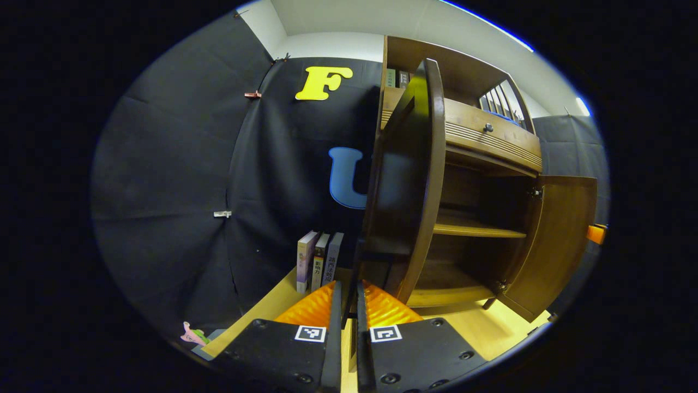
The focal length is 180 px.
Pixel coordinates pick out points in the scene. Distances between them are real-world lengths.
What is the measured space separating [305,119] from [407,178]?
0.825 metres

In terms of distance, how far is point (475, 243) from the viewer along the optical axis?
636 mm

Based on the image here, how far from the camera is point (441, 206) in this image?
69.2 centimetres

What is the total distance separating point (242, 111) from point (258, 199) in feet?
1.767

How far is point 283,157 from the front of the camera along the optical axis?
79.7 cm

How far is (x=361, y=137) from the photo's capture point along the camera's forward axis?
0.778 meters

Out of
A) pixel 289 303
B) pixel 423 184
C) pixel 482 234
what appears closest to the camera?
pixel 423 184

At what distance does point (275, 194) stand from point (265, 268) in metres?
0.506

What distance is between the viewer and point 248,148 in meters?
0.756

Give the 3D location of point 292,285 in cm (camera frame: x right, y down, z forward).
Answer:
(-21.9, 38.6, 59.5)

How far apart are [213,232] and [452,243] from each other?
114.8cm

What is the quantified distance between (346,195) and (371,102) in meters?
0.562

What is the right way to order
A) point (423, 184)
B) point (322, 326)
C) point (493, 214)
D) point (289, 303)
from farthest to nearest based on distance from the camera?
point (493, 214), point (289, 303), point (423, 184), point (322, 326)

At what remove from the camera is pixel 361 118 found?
773 mm

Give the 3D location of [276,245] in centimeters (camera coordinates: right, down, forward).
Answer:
(-37.7, 27.6, 84.9)

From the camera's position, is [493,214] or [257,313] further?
[493,214]

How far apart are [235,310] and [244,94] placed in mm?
1449

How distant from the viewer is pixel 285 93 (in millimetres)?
753

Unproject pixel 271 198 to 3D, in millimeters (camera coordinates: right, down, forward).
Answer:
(-383, -4, 819)

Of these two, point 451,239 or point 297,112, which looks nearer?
point 451,239

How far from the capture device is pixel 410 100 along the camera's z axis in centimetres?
12.7

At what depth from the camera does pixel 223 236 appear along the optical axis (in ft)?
2.326

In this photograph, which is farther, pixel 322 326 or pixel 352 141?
pixel 352 141
